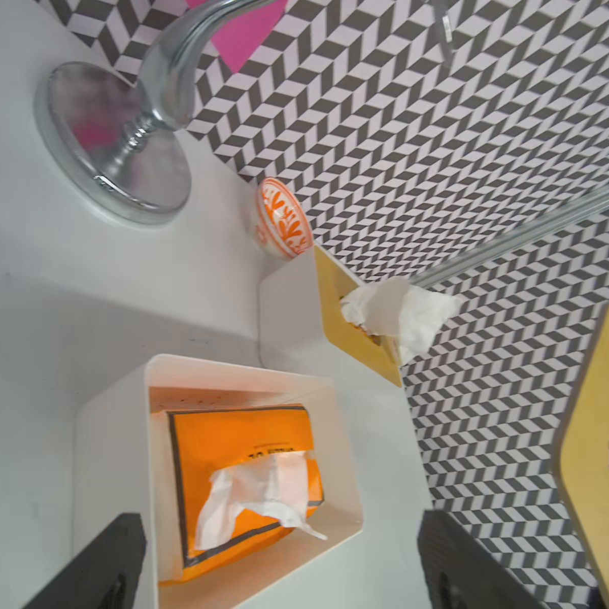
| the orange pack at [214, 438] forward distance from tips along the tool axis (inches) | 4.9 |
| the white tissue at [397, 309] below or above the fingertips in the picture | above |
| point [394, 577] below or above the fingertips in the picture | below |
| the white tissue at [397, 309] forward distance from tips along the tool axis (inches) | 12.0 |
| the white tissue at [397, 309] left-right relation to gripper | right |
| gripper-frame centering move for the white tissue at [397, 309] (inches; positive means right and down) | [6.0, 3.0] |
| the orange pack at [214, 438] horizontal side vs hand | left |
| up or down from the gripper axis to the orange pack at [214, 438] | down |
